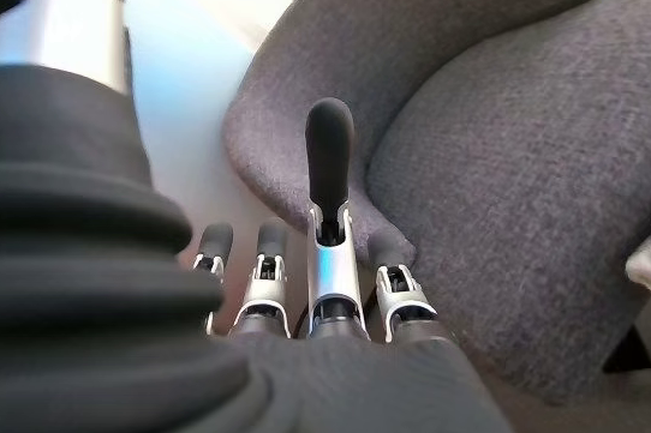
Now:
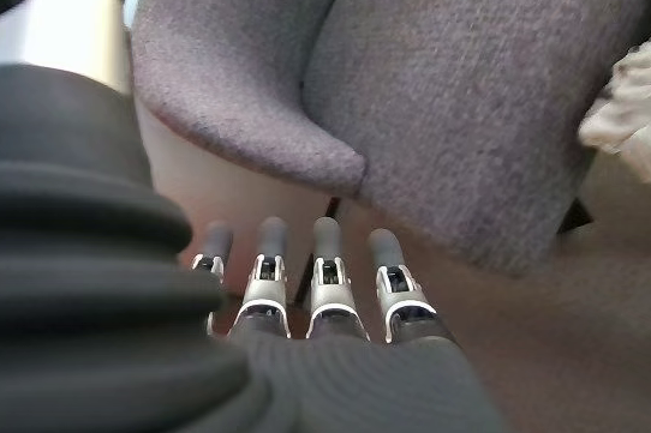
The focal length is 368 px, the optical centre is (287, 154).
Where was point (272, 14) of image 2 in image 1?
[350, 103]
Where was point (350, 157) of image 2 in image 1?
[401, 244]
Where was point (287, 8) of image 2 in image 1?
[365, 100]
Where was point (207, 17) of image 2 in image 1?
[295, 99]
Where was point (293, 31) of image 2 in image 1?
[367, 120]
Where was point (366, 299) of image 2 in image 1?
hidden
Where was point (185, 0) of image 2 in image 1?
[280, 83]
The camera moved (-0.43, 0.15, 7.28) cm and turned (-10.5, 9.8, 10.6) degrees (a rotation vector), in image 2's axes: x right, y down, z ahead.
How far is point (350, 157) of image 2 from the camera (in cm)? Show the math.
In image 1: (401, 244)
Lens distortion: small
Without the rotation = (401, 244) rotated by (10.5, -9.8, -10.6) degrees = (341, 158)
Shift in x = 341 - 350 = -9 px, too small to triangulate
Estimated depth ≈ 55.3 cm
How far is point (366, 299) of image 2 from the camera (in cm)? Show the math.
In image 1: hidden, so can't triangulate
Estimated depth ≈ 95.4 cm
